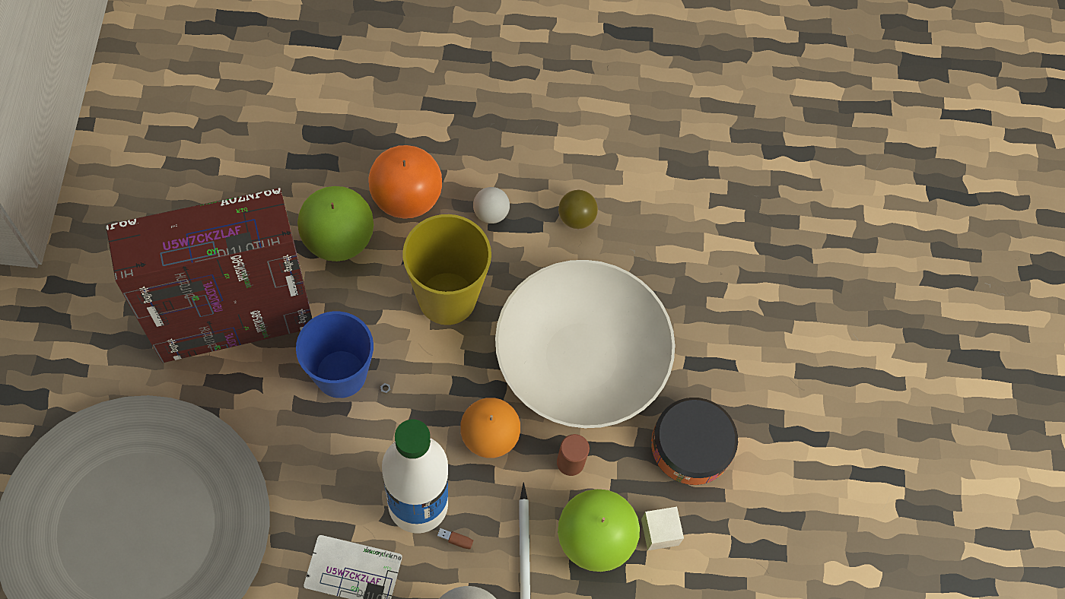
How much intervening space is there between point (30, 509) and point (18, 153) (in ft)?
1.149

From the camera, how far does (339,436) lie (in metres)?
1.372

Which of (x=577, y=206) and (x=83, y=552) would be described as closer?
(x=83, y=552)

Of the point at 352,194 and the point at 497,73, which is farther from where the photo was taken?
the point at 497,73

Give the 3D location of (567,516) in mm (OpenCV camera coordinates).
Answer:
(34, 209, 1293)

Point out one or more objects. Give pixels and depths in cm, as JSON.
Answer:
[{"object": "can", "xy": [694, 441], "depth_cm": 135.5}, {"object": "bottle", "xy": [415, 478], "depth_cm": 118.9}]

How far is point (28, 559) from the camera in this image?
129.5 cm

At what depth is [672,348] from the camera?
1.380 meters

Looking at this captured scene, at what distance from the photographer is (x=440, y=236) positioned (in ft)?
4.528

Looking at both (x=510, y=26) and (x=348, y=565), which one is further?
(x=510, y=26)

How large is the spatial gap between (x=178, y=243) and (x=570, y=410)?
43.0cm

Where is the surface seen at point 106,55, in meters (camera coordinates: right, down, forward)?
(-0.484, -0.278, 1.531)

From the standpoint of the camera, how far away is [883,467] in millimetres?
1393

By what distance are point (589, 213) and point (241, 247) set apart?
401mm

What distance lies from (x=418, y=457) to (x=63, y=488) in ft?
1.350

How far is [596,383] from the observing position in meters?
1.406

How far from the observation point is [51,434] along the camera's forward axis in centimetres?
133.8

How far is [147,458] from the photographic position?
4.423 ft
